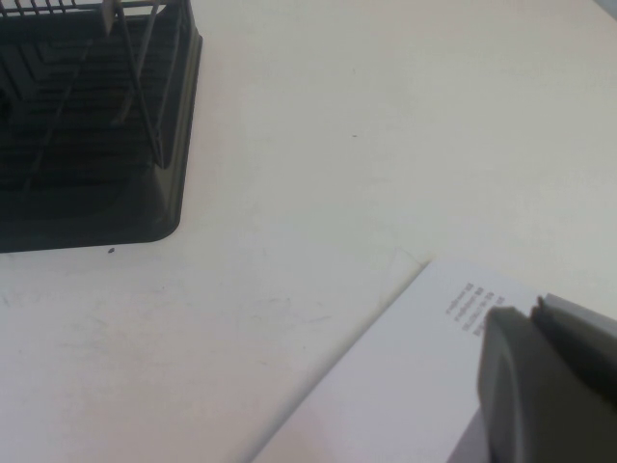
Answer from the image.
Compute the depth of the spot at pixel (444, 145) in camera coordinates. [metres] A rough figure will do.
0.40 m.
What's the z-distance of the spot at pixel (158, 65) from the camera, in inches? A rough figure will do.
17 in.
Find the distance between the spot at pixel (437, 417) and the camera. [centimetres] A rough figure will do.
23 cm.
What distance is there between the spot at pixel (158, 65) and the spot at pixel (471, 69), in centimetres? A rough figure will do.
25 cm.
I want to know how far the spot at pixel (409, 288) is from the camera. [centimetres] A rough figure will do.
29 cm.
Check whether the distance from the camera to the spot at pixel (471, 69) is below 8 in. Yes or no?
No.
